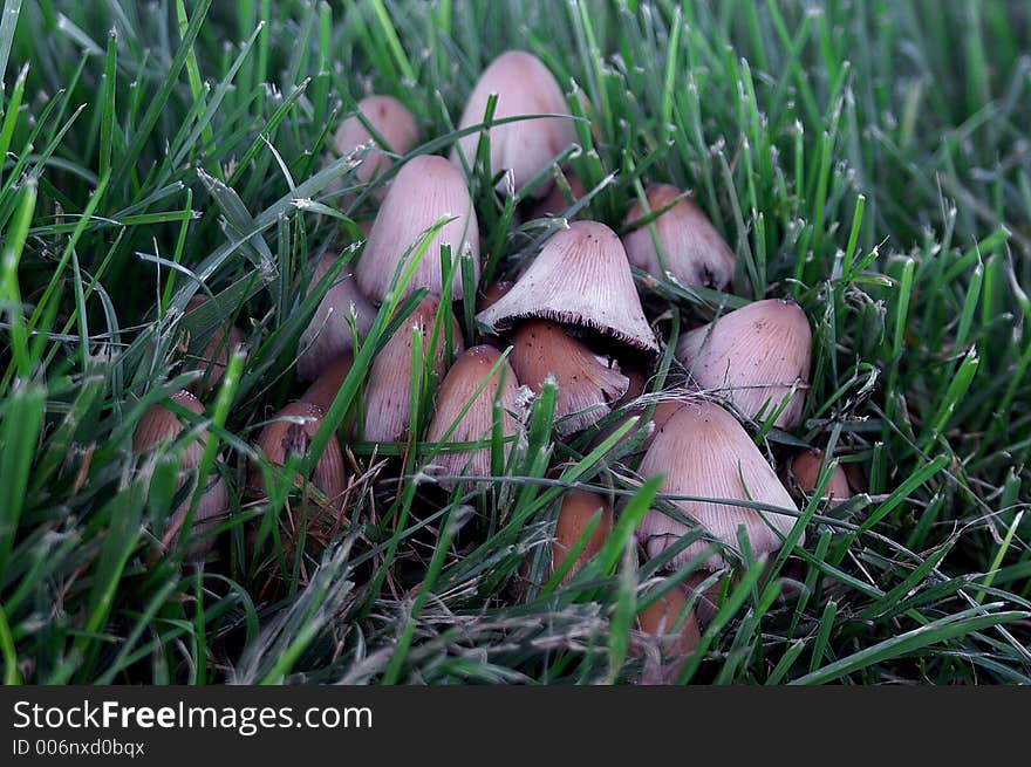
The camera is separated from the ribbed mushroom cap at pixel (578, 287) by 32.5 cm.
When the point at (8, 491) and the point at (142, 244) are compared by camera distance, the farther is the point at (142, 244).
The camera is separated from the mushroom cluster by 32.5 cm.
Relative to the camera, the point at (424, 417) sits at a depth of 32.0 cm.
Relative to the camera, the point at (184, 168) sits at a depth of 35.3 cm.
